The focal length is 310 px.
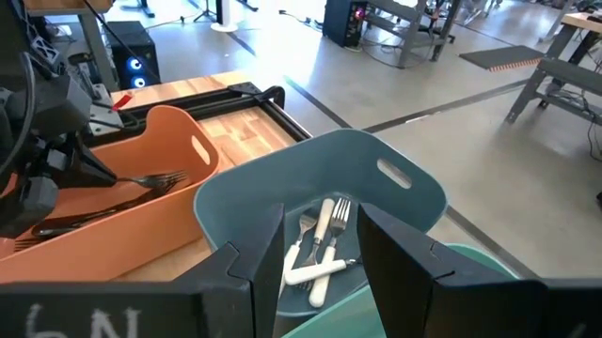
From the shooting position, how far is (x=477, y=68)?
3.40 metres

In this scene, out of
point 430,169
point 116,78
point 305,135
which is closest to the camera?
point 305,135

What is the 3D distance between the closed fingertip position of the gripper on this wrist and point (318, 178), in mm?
369

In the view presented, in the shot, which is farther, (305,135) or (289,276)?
(305,135)

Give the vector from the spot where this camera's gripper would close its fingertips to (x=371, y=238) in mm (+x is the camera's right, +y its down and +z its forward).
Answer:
(11, 3, -17)

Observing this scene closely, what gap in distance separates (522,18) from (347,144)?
637.3cm

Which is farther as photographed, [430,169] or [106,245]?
[430,169]

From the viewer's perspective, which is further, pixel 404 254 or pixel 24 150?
pixel 24 150

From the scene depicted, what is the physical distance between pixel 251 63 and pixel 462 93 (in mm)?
2009

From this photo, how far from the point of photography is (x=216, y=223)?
0.37 metres

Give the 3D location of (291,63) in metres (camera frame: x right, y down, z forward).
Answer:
(-0.075, -1.003, 2.986)

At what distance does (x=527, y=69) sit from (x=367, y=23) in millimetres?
1952

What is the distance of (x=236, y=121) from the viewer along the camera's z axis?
2.129 feet

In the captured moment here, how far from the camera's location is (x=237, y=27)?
3609 mm

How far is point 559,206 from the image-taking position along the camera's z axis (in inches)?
72.49

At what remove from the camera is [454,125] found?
241.7cm

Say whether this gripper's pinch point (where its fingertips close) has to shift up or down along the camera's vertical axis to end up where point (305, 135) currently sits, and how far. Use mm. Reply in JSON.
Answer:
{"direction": "up", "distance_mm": 80}

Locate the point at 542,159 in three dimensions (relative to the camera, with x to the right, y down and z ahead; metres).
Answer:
(1.760, -0.051, 2.193)

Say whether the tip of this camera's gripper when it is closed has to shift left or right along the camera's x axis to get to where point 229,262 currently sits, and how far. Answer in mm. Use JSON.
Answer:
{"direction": "left", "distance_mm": 25}

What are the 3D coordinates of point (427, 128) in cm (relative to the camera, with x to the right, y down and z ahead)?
(98.8, -29.4, 235.0)

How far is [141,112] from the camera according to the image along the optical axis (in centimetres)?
61.0

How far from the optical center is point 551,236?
1.65m

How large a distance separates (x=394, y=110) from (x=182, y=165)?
2.28 metres

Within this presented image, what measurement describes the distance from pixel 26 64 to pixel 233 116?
41.4cm

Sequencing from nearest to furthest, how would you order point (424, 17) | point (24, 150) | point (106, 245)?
point (24, 150), point (106, 245), point (424, 17)

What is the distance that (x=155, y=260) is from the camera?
0.39 meters

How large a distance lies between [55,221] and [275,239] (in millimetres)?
469
